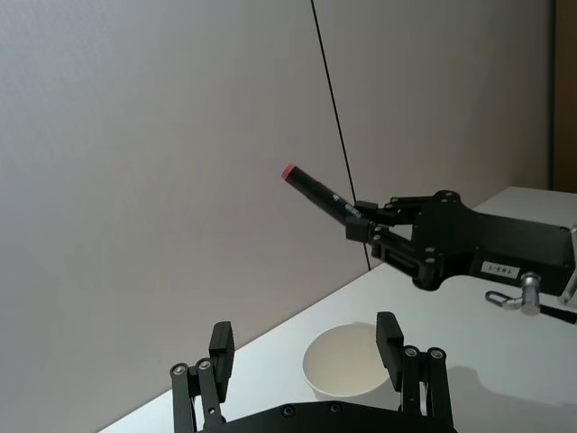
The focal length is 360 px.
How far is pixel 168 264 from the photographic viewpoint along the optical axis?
45.2 cm

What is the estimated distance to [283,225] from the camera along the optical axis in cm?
52.6

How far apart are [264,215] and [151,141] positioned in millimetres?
179

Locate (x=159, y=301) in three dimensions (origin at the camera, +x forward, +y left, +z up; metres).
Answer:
(0.455, 0.168, -0.116)

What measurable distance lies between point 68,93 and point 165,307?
27.4cm

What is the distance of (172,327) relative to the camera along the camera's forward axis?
0.47 meters

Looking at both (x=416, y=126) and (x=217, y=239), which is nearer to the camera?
(x=217, y=239)

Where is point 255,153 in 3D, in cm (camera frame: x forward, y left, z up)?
(48.3, 4.7, 7.8)

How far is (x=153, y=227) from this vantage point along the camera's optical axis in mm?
435

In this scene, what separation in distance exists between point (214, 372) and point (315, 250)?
0.41 meters

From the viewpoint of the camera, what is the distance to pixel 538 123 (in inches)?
31.57

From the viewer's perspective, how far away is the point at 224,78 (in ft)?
1.45

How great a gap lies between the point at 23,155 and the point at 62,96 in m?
0.07

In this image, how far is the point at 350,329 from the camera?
1.114 feet

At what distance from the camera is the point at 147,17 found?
38.9 centimetres

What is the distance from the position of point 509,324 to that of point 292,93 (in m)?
0.41

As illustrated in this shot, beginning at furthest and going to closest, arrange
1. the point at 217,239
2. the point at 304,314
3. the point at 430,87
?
the point at 430,87 > the point at 304,314 > the point at 217,239

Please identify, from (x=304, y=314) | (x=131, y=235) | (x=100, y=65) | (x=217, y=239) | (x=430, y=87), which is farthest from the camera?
(x=430, y=87)

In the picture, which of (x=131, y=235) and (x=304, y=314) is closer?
(x=131, y=235)

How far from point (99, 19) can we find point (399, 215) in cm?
36.2

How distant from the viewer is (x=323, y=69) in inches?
20.10

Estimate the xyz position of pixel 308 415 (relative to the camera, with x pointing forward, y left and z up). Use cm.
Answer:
(12.3, -0.6, -7.1)

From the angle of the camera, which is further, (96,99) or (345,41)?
(345,41)
